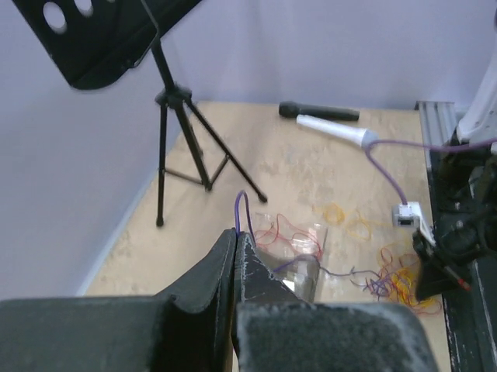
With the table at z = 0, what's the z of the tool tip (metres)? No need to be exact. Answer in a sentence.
The tips are 0.46 m up.

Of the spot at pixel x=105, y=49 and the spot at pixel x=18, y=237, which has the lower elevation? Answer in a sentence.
The spot at pixel x=18, y=237 is lower.

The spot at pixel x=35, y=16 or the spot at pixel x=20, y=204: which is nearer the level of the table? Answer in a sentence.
It's the spot at pixel x=20, y=204.

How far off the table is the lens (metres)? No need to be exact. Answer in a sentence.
It's 0.59 m up.

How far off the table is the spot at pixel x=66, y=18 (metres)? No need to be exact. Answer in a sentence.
It's 0.49 m up.

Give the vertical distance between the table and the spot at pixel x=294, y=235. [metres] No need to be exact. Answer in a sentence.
Its height is 0.00 m.

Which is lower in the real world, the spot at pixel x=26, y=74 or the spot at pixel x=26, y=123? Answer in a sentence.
The spot at pixel x=26, y=123 is lower.

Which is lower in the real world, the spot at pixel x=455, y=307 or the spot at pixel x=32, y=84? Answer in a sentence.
The spot at pixel x=455, y=307 is lower.

